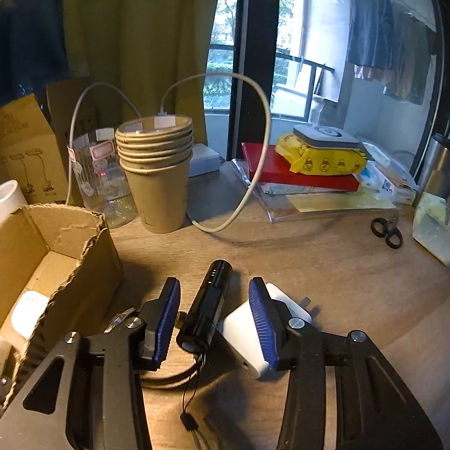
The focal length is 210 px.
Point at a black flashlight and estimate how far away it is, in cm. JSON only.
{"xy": [196, 332], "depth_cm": 10.8}
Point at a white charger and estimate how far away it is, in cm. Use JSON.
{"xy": [237, 327], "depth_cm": 12.7}
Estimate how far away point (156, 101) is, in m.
0.280
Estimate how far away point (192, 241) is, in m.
0.222
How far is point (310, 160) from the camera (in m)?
0.249
